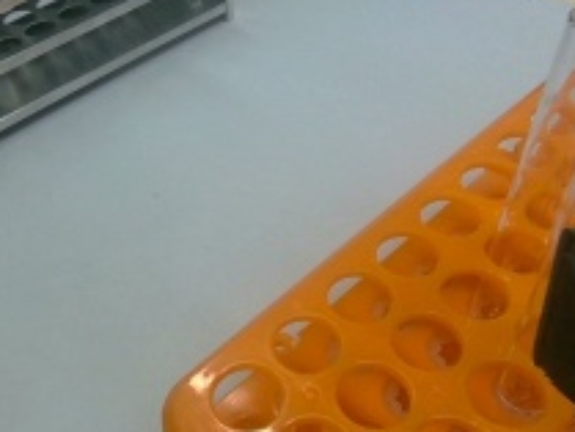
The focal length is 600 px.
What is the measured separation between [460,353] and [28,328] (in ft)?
0.53

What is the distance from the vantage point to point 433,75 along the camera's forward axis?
1.162ft

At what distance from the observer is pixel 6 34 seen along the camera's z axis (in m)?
0.31

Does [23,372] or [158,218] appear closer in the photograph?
[23,372]

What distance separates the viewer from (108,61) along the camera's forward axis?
1.164ft

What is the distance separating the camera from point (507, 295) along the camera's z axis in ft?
0.58

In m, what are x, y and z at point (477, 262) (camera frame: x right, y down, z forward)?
(0.054, 0.014, 0.184)

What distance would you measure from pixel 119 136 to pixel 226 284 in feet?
0.41

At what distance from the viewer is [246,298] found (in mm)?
238

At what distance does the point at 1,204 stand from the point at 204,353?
0.464 ft

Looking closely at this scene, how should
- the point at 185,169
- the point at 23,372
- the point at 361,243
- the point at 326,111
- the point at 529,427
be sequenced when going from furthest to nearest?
the point at 326,111 > the point at 185,169 > the point at 23,372 > the point at 361,243 > the point at 529,427

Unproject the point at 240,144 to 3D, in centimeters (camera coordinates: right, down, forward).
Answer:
(-2.5, -3.7, 31.3)

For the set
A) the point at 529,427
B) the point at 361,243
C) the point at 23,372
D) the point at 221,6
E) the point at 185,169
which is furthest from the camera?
the point at 221,6

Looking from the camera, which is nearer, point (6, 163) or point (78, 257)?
point (78, 257)

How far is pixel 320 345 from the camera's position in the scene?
167mm

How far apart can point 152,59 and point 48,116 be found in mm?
80

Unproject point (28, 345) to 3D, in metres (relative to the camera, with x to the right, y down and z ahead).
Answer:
(-0.102, 0.051, 0.221)

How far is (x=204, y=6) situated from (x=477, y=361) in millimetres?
317

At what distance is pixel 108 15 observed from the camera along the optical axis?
340 millimetres

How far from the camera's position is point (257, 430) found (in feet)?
0.48

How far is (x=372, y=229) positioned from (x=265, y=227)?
0.08m

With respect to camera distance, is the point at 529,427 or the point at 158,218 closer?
the point at 529,427

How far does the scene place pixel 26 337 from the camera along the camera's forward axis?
224 mm
